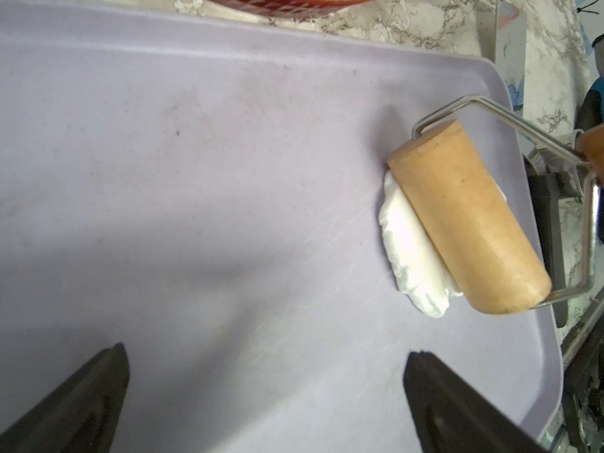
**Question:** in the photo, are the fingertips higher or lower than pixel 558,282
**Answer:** Lower

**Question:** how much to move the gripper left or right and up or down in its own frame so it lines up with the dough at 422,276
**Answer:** 9.0 centimetres to the right / 2.8 centimetres down

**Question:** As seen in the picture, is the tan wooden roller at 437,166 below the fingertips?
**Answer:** No

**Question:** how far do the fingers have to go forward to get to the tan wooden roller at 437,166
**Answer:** 7.9 centimetres

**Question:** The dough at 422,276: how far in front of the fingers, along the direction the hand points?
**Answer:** 7.1 centimetres

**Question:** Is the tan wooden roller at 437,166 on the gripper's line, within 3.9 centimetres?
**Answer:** No

